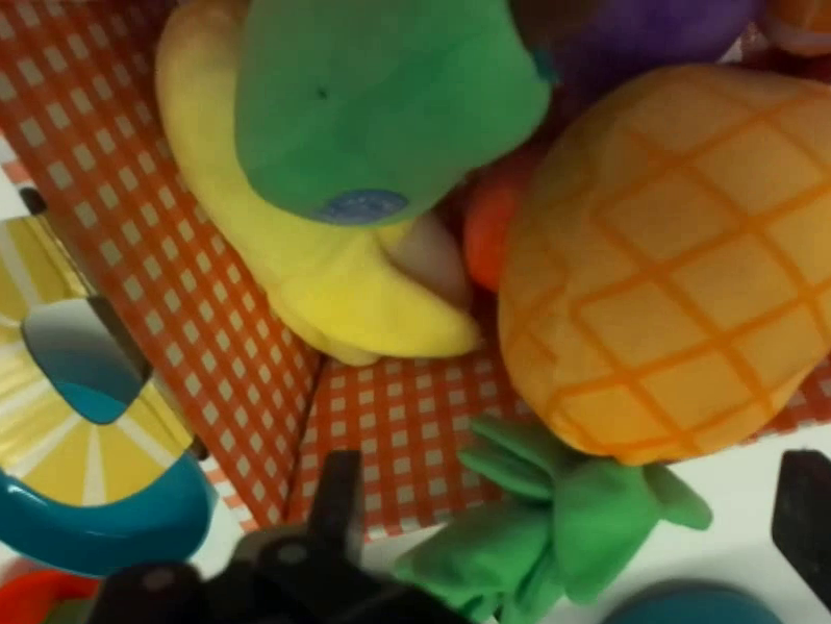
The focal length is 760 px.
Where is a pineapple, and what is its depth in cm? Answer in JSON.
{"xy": [696, 261], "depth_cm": 15.8}
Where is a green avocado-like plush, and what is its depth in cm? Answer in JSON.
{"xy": [382, 104], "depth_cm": 15.1}
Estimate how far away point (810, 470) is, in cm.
14.7
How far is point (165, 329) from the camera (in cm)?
20.7
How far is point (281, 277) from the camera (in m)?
0.227
